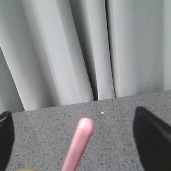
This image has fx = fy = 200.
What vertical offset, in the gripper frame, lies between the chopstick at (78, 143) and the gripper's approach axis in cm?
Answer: That's 0.4 cm down, gripper frame.
